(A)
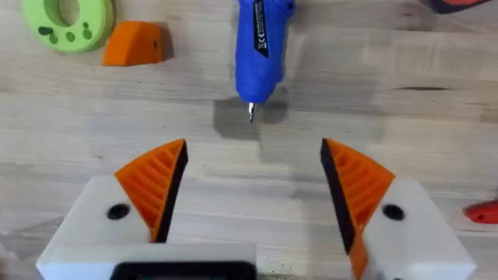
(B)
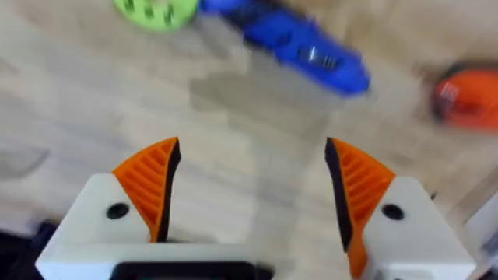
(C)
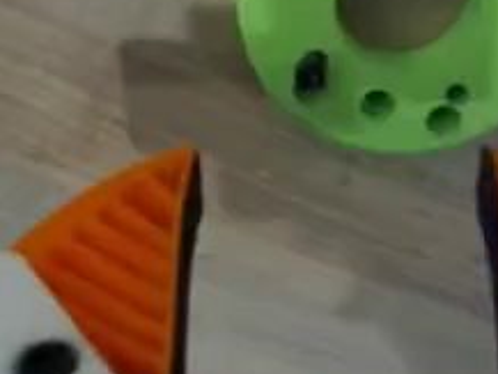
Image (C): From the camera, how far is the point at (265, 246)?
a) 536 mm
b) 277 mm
b
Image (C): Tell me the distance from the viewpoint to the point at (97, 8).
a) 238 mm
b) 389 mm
a
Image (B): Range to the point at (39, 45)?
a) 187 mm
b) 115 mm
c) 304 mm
c
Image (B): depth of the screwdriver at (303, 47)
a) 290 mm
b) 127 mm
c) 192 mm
a
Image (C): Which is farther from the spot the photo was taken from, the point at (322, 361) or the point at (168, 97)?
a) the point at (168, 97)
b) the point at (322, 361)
b
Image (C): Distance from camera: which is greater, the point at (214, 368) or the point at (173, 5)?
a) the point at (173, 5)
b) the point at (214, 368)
b
